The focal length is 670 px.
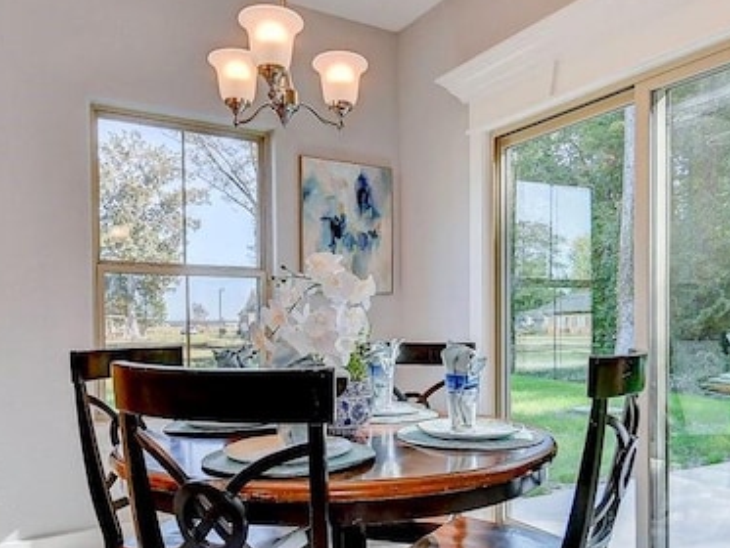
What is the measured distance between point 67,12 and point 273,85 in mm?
1564

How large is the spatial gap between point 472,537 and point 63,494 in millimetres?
2073

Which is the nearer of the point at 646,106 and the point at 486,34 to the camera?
the point at 646,106

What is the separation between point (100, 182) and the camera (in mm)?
3276

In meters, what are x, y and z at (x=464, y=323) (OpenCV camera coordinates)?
(0.52, 0.26, 3.45)

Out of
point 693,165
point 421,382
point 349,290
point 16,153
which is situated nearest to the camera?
point 349,290

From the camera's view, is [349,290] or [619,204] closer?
[349,290]

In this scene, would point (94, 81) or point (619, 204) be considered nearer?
point (619, 204)

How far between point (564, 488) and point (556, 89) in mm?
1783

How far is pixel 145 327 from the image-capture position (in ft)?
10.9

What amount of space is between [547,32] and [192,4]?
5.73 feet

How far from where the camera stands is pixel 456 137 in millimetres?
3572

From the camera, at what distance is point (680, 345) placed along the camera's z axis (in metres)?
2.45

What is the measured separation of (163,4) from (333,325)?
8.41ft

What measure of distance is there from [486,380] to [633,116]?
142cm

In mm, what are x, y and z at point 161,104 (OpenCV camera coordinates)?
(-973, -805, 3364)

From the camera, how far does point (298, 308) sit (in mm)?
1525

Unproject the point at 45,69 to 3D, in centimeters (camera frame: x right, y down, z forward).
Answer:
(-140, -89, 312)

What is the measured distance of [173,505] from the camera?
123 cm

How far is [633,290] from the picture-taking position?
262 centimetres

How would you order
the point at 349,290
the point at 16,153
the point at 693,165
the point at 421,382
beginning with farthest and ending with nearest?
1. the point at 421,382
2. the point at 16,153
3. the point at 693,165
4. the point at 349,290

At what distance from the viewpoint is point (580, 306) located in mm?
2910

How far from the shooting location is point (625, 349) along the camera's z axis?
2.65 meters
